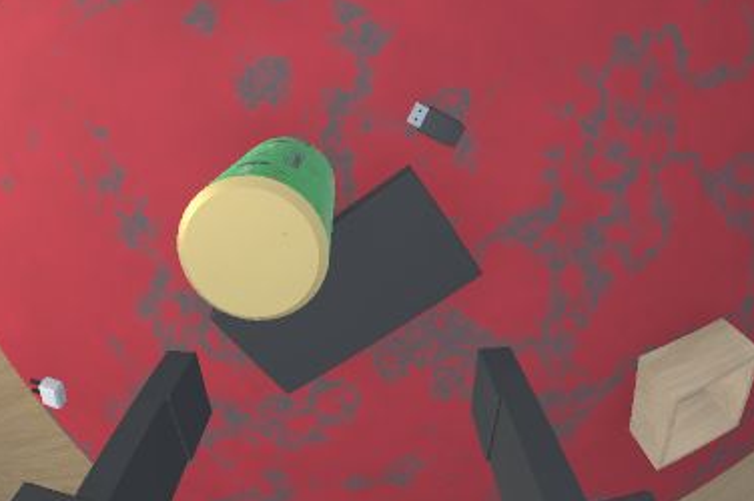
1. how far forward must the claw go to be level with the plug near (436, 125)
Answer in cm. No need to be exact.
19 cm.
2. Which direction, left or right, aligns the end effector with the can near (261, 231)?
Left.
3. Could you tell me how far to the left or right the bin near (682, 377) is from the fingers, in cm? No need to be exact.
30 cm to the right.
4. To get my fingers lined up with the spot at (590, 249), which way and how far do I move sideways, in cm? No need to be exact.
19 cm to the right.
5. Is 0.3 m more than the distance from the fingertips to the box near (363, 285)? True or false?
True.
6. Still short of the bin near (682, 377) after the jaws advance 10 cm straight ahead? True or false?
True.
